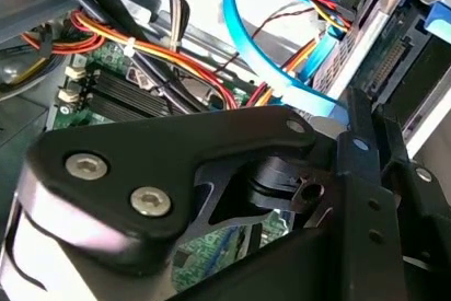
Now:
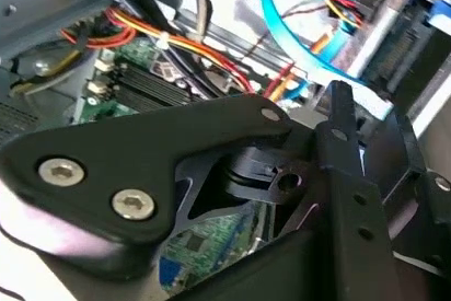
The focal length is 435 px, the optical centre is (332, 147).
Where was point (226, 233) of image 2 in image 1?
[212, 249]
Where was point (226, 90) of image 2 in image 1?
[207, 99]
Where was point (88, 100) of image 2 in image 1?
[60, 108]
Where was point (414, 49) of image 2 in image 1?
[407, 59]
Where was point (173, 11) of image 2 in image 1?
[149, 13]
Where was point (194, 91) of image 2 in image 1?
[171, 100]
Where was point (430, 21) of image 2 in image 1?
[426, 26]
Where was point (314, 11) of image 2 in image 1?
[302, 13]
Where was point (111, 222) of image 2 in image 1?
on the gripper
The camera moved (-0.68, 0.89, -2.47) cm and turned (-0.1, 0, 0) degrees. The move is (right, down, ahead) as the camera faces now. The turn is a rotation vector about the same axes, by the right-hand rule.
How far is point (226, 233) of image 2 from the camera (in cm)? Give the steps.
Match in image 1: (212, 249)
Lens distortion: small
With the camera's turn undone = (212, 249) rotated by (0.1, 0, 0) degrees = (212, 248)
Shift in y = 248 − 233 = 15 px
Pixels from centre = 248 − 147 = 101 px
Depth = (focal length × move down − pixels from centre × move ahead) / shift = (435 × 0.89 − 101 × (-2.47)) / 15 = (387.15 − (-249.47)) / 15 = 636.62 / 15 = 42.4 cm
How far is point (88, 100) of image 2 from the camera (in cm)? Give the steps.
Match in image 1: (60, 108)
Lens distortion: small
With the camera's turn undone = (60, 108) rotated by (0.1, 0, 0) degrees = (60, 107)
Shift in x = 60 − 88 = -28 px
Pixels from centre = 60 − 332 = -272 px
Depth = (focal length × move right − pixels from centre × move ahead) / shift = (435 × (-0.68) − (-272) × (-2.47)) / (-28) = (-295.8 − 671.84) / (-28) = -967.64 / (-28) = 34.6 cm
